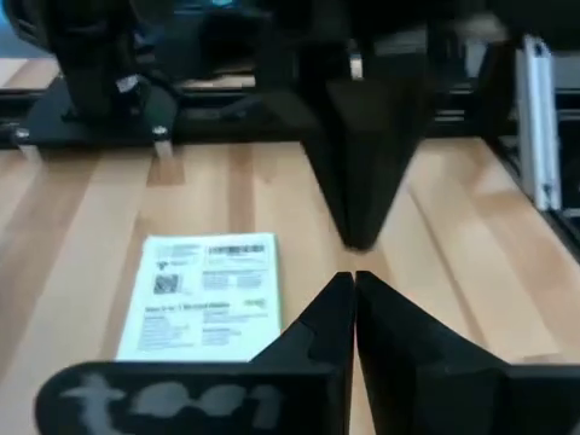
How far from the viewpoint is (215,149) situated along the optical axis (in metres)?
0.359

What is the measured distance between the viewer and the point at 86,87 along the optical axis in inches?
13.04

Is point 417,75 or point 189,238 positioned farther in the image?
point 189,238

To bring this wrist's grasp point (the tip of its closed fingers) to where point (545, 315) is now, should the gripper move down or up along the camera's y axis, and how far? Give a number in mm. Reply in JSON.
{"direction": "down", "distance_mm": 41}

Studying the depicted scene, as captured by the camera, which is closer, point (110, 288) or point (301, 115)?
point (301, 115)

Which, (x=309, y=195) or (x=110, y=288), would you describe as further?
(x=309, y=195)

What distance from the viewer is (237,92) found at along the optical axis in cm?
39.7

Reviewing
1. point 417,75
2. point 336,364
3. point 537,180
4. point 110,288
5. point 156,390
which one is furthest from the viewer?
point 537,180

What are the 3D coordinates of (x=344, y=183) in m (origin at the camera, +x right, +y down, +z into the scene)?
(0.022, -0.014, 0.156)

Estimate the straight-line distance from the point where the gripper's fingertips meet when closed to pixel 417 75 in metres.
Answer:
0.072

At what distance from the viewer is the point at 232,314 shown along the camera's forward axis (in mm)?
228

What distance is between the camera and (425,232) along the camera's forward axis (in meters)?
0.281

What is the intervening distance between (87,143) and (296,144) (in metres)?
0.176

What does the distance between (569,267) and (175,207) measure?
0.943 feet

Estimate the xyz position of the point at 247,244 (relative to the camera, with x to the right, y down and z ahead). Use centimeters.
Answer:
(-2.8, 1.8, 26.7)

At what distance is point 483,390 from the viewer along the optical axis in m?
0.038

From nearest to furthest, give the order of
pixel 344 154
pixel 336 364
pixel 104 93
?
pixel 336 364, pixel 344 154, pixel 104 93

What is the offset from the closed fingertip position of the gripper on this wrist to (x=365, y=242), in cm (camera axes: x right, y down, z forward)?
(1.3, -1.0, 5.5)

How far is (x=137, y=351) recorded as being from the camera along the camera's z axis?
0.710 feet

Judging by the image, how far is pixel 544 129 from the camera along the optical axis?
30.4 centimetres

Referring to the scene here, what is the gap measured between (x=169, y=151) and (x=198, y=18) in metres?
0.206

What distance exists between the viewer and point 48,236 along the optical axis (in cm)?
28.3

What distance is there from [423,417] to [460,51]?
0.122 m

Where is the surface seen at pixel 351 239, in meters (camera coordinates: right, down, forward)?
(0.026, 0.010, 0.166)

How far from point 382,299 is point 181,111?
1.090ft

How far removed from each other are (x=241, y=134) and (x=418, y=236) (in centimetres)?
18.6

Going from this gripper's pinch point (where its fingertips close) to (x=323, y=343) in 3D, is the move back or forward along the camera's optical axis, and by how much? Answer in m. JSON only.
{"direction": "back", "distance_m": 0.043}
